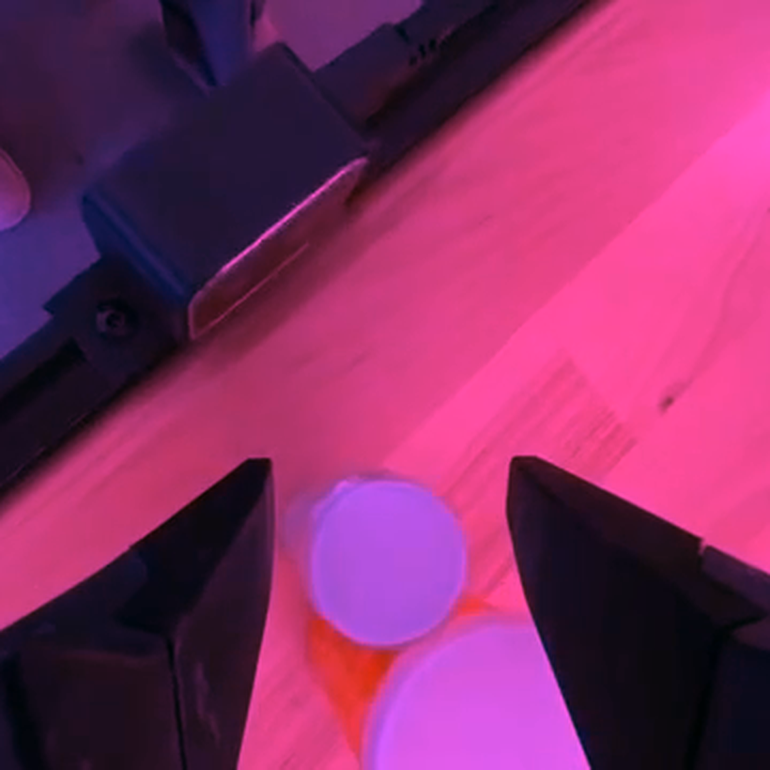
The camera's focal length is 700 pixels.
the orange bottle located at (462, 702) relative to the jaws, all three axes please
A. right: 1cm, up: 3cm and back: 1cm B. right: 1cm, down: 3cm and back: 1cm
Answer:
B
